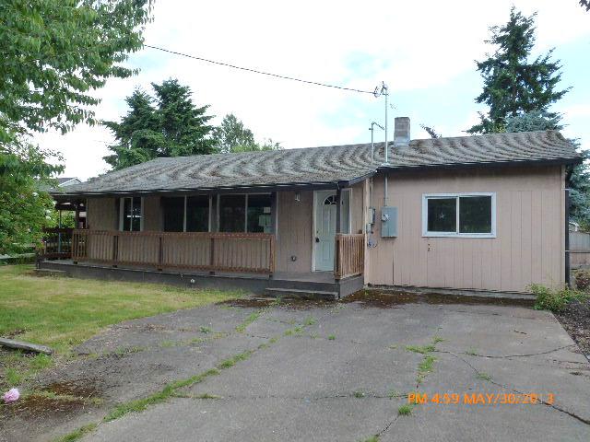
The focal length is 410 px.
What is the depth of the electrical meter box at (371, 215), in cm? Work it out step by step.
Endpoints: (372, 207), (371, 224)
Physical size ≈ 44.3 cm
Size in pixels = √((372 - 371)² + (224 - 207)²) = 17 px
Depth = focal length × physical size / size in pixels = 410 × 44.3 / 17 = 1068.4 cm
